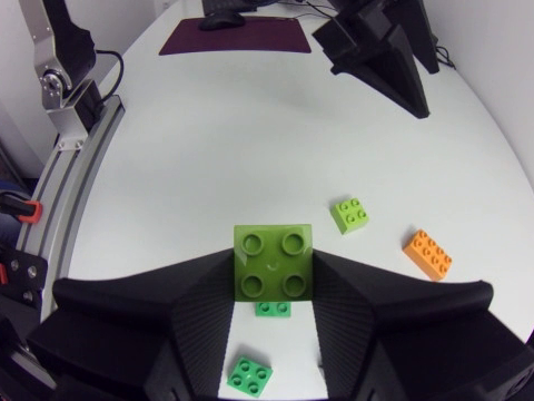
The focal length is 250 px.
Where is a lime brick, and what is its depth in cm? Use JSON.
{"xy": [272, 262], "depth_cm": 9.4}
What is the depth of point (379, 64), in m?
0.149
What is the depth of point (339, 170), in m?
0.329
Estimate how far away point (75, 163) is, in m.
0.251
